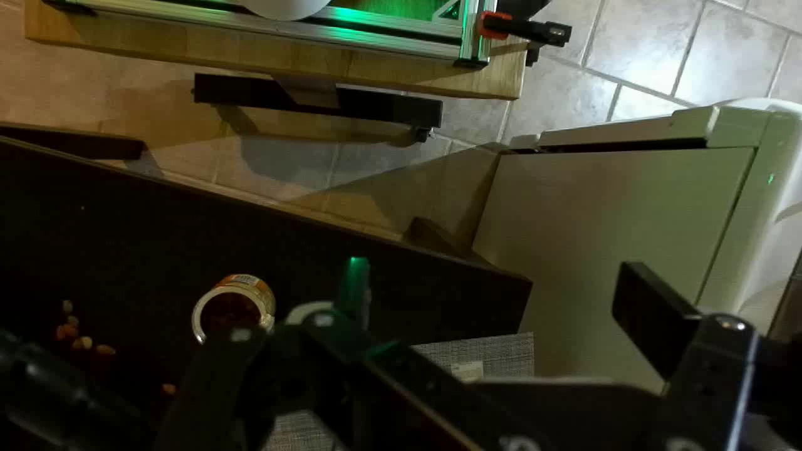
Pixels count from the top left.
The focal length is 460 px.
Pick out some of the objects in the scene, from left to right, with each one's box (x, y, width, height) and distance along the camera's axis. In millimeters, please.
- wooden board: [24, 0, 501, 100]; 569 mm
- aluminum frame: [50, 0, 446, 67]; 552 mm
- open plastic jar: [192, 274, 84, 69]; 565 mm
- gray woven placemat: [266, 333, 268, 118]; 672 mm
- white refrigerator: [473, 100, 329, 291]; 612 mm
- black orange clamp: [477, 11, 95, 55]; 535 mm

